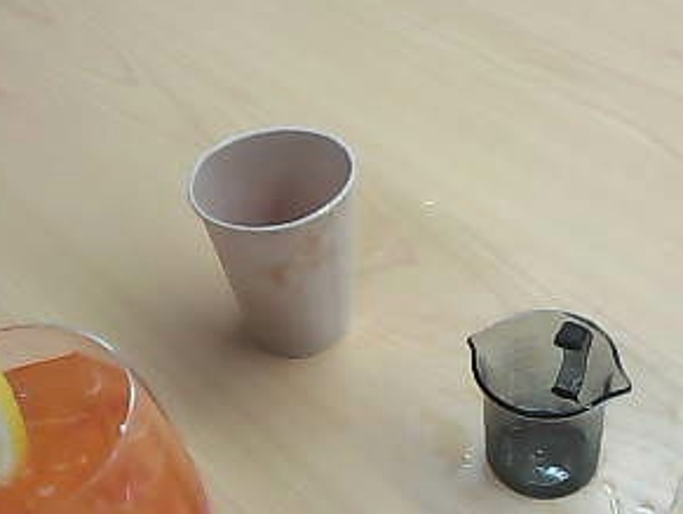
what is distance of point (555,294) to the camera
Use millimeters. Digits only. 540
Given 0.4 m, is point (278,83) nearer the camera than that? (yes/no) No.
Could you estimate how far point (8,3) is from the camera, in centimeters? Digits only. 82.5
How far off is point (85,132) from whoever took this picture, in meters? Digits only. 0.690
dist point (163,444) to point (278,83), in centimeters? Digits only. 46.8
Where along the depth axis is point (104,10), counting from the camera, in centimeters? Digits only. 80.3
